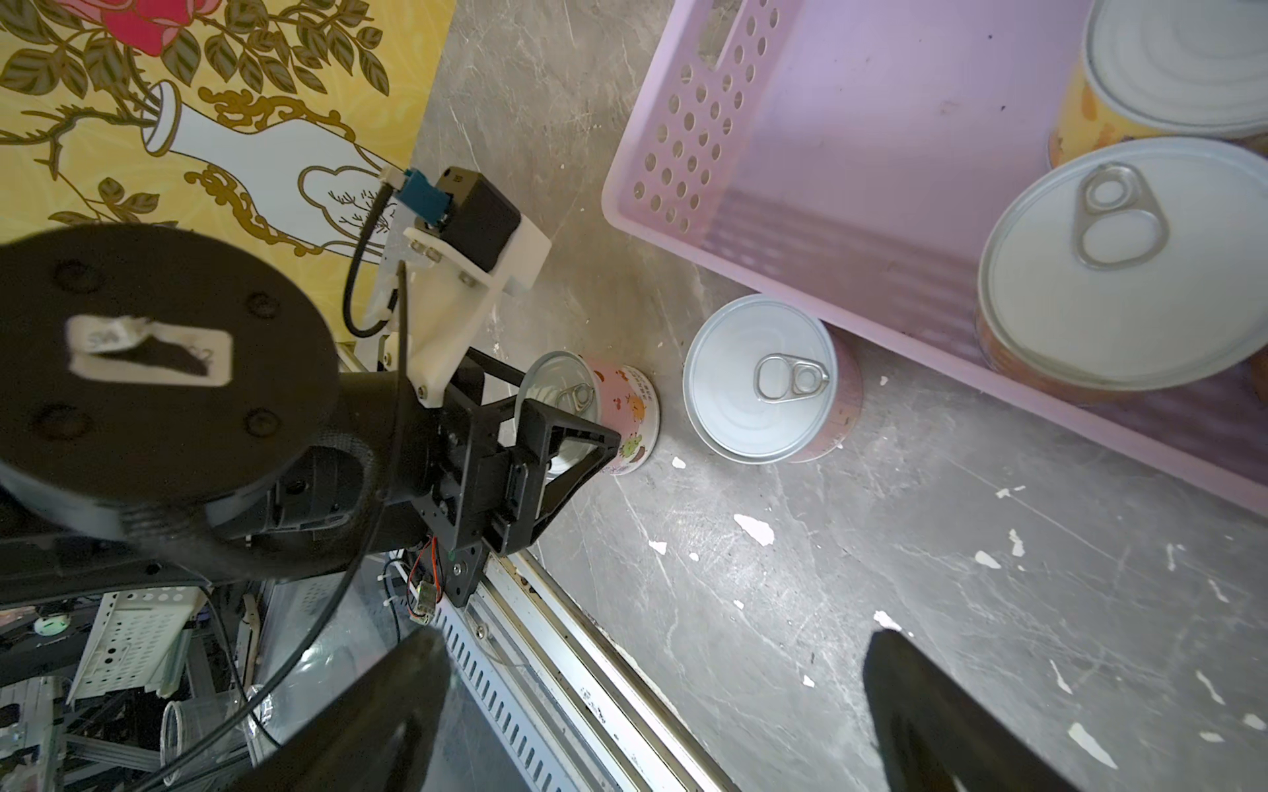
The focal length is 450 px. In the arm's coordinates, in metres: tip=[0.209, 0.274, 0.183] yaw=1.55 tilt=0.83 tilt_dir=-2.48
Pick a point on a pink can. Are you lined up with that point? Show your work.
Pink can: pixel (601, 391)
Spot straight below the gripper: (837, 542)
Gap right in the picture: about -0.118 m
Gap up in the picture: about 0.079 m
Picture right, in the arm's axes = (cos(yaw), sin(yaw)) = (cos(1.55), sin(1.55)) = (0.021, 1.000)
Picture up, in the arm's axes = (-sin(yaw), cos(yaw)) = (-1.000, 0.021)
Move = gap right * picture right + gap up * picture up = -0.118 * (0.021, 1.000) + 0.079 * (-1.000, 0.021) = (-0.081, -0.116) m
Target = tip + move = (0.209, 0.274) + (-0.081, -0.116) = (0.128, 0.158) m
Length of the move = sqrt((-0.081)^2 + (-0.116)^2) = 0.141 m
Lined up (within 0.02 m)? 0.141 >= 0.02, so no
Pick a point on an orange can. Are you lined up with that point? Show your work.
Orange can: pixel (1173, 64)
Spot straight below the gripper: (837, 542)
Gap right in the picture: about 0.123 m
Gap up in the picture: about 0.157 m
Picture right, in the arm's axes = (cos(yaw), sin(yaw)) = (cos(1.55), sin(1.55)) = (0.021, 1.000)
Picture up, in the arm's axes = (-sin(yaw), cos(yaw)) = (-1.000, 0.021)
Move = gap right * picture right + gap up * picture up = 0.123 * (0.021, 1.000) + 0.157 * (-1.000, 0.021) = (-0.154, 0.126) m
Target = tip + move = (0.209, 0.274) + (-0.154, 0.126) = (0.055, 0.400) m
Length of the move = sqrt((-0.154)^2 + 0.126^2) = 0.199 m
Lined up (within 0.02 m)? 0.199 >= 0.02, so no
